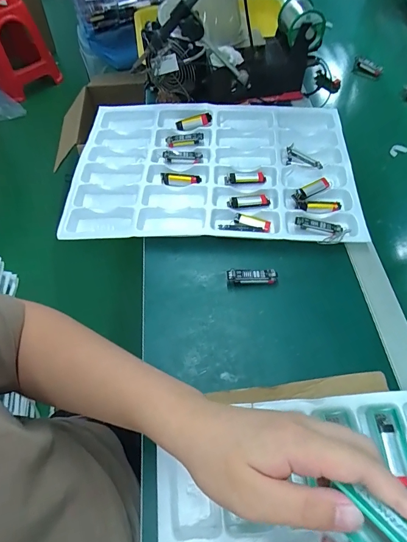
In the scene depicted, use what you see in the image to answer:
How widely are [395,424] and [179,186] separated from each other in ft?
1.46

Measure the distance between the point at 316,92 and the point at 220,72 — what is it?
215mm

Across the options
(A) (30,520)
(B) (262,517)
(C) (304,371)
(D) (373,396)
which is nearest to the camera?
(B) (262,517)

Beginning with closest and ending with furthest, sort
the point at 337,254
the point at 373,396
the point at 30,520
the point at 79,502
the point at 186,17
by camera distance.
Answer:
the point at 30,520 < the point at 79,502 < the point at 373,396 < the point at 337,254 < the point at 186,17

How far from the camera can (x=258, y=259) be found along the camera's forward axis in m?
0.50

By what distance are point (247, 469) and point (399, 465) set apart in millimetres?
214

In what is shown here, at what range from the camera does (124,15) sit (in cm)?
100.3

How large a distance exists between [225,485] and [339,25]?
5.509 feet

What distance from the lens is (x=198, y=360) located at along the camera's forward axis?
0.42m

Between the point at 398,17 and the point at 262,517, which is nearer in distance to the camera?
the point at 262,517

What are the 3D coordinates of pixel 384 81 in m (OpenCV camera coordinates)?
(0.561, -0.589, 1.074)

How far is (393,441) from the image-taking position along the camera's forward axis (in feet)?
1.16

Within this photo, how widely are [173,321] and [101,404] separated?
7.06 inches

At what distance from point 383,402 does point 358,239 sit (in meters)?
0.23

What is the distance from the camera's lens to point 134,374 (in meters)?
0.30

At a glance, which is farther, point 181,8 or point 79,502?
point 181,8

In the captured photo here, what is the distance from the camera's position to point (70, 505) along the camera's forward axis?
0.989 ft

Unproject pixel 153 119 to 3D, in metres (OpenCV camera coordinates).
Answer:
(-0.099, -0.299, 0.681)

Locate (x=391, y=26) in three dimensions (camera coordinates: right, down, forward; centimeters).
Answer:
(57.8, -75.3, 106.4)

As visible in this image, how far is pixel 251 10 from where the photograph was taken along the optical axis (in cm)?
100.4

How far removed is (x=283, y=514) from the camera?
204mm

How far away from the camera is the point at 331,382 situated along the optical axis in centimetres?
39.6

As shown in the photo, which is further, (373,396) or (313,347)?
(313,347)
